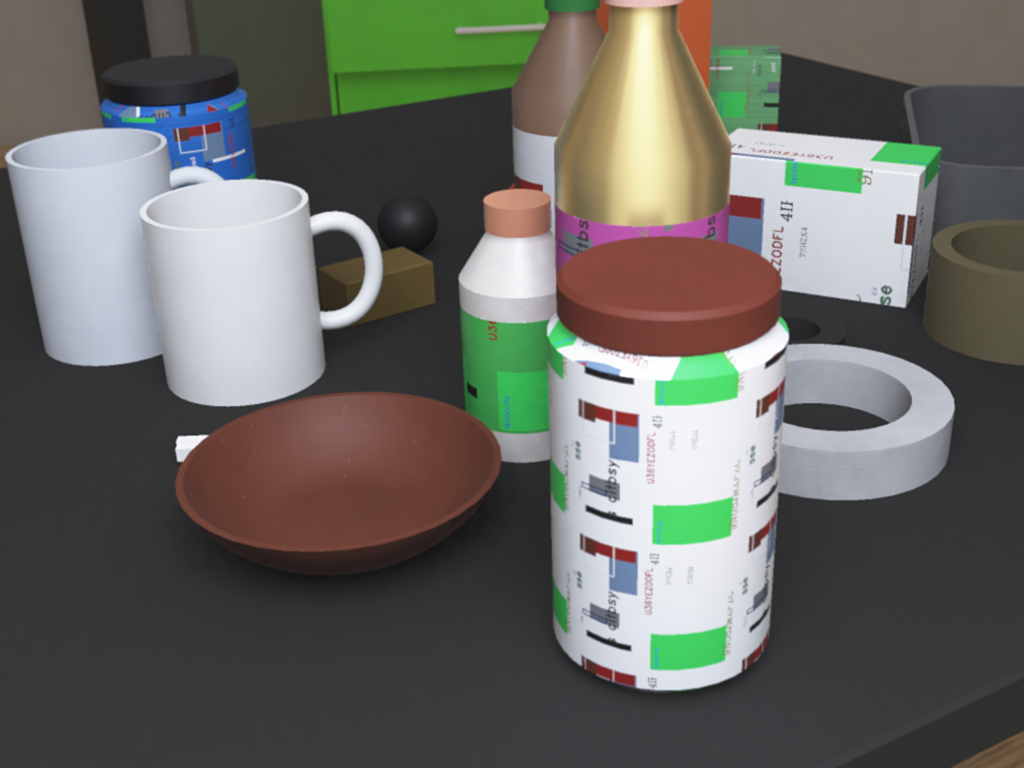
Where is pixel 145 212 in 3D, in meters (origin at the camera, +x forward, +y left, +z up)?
(0.651, 0.185, 0.086)

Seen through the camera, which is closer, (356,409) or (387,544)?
(387,544)

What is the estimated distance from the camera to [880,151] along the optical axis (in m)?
0.76

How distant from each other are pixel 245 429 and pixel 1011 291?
39.1 centimetres

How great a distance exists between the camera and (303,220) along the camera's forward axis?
654 mm

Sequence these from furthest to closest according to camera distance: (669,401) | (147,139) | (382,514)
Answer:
(147,139)
(382,514)
(669,401)

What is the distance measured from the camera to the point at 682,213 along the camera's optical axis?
0.49 meters

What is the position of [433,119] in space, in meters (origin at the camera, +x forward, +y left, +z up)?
(1.186, 0.072, 0.243)

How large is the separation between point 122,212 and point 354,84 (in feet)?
6.19

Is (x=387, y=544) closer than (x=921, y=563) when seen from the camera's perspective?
Yes

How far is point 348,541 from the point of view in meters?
0.54

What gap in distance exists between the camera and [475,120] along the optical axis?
3.865 feet

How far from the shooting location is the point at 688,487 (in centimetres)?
40.7

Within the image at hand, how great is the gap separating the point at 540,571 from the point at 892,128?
72.9cm

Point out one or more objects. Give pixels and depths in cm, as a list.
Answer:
- box (835, 212): 74.6 cm

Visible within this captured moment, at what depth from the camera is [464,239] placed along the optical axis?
0.88 meters

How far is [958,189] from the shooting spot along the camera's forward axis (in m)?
0.80

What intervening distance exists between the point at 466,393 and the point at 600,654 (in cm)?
19.2
